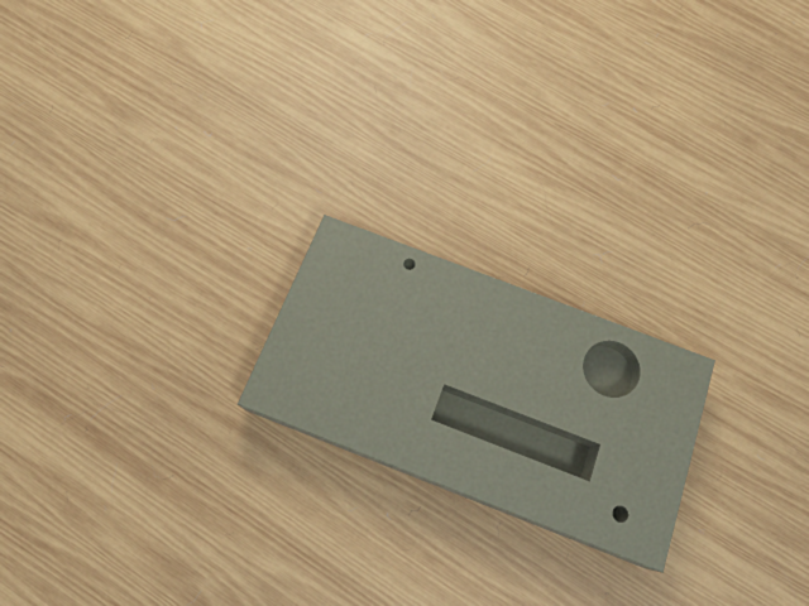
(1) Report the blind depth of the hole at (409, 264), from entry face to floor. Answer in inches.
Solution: 0.2 in.
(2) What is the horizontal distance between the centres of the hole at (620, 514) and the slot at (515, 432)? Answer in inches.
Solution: 2.3 in.
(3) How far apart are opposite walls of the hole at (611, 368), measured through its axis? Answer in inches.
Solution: 1.1 in.
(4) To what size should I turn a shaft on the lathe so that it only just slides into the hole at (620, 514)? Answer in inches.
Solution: 0.3 in.
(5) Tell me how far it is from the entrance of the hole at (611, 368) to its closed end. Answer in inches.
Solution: 0.5 in.
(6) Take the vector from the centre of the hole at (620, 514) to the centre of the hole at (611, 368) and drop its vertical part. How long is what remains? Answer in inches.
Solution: 2.6 in.
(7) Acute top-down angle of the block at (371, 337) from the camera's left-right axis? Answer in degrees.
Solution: 21 degrees.
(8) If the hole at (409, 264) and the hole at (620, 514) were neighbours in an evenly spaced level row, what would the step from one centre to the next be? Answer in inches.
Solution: 5.9 in.
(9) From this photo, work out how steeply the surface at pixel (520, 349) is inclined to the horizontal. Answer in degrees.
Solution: 0 degrees.
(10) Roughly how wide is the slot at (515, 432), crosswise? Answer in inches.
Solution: 0.7 in.
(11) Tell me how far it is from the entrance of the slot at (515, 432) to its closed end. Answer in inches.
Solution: 0.7 in.
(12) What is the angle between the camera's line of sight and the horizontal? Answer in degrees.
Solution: 73 degrees.
